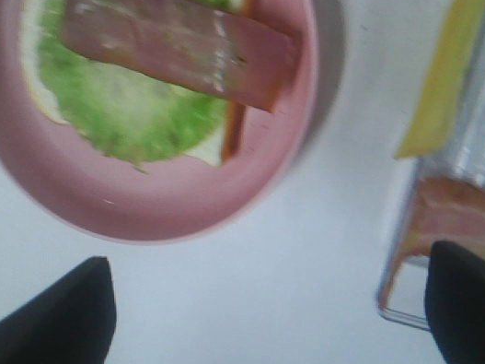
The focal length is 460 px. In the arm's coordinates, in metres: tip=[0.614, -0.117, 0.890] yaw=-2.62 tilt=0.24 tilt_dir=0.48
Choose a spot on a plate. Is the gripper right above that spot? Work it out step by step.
Plate: at (97, 193)
Going straight down, the gripper lands at: (318, 127)
Error right in the picture ≈ -0.137 m
Error up in the picture ≈ -0.050 m
Picture right, in the arm's axes = (cos(yaw), sin(yaw)) = (cos(-2.62), sin(-2.62)) = (-0.867, -0.498)
Picture up, in the arm's axes = (-sin(yaw), cos(yaw)) = (0.498, -0.867)
Move = error right * picture right + error up * picture up = -0.137 * (-0.867, -0.498) + (-0.050) * (0.498, -0.867) = (0.094, 0.112) m
Target = tip + move = (0.614, -0.117) + (0.094, 0.112) = (0.708, -0.005) m
Distance to move = sqrt(0.094^2 + 0.112^2) = 0.146 m
Lined up (within 0.02 m)? 0.146 >= 0.02, so no
